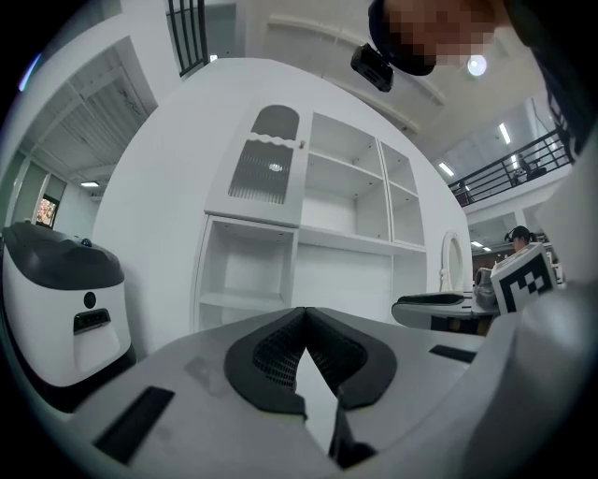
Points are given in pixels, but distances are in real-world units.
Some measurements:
Query: Tell me how far it is between pixel (x=270, y=163) and pixel (x=188, y=134). A rough figure will do.
Result: ~78 centimeters
Query: Tell me how far it is between pixel (x=379, y=227) and pixel (x=429, y=196). A rough figure will do.
Result: ~107 centimeters
Query: Tell me how far it is between pixel (x=382, y=290) and pixel (x=264, y=117). A rough figure will do.
Result: ~108 centimeters
Query: Am I right that pixel (x=220, y=123) is closer to the camera than pixel (x=270, y=163), or not? Write 1 for yes and 0 for no.
Result: 0
Query: What is the distance between the camera and pixel (x=379, y=227)? A rough figure will do.
Result: Its depth is about 59 centimeters.
